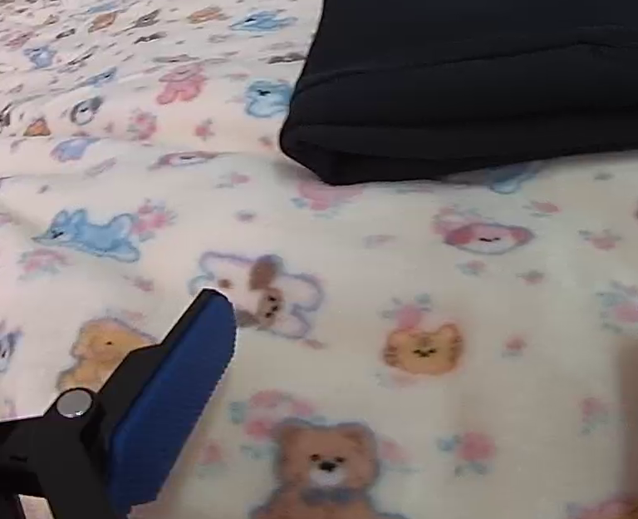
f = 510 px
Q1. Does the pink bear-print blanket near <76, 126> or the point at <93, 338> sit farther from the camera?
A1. the pink bear-print blanket near <76, 126>

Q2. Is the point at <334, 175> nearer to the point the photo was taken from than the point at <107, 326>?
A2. no

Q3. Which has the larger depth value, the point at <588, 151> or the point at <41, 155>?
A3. the point at <41, 155>

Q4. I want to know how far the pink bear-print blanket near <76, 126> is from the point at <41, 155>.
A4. 1.2 inches

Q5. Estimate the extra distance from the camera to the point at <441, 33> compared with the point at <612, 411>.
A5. 4.0 inches

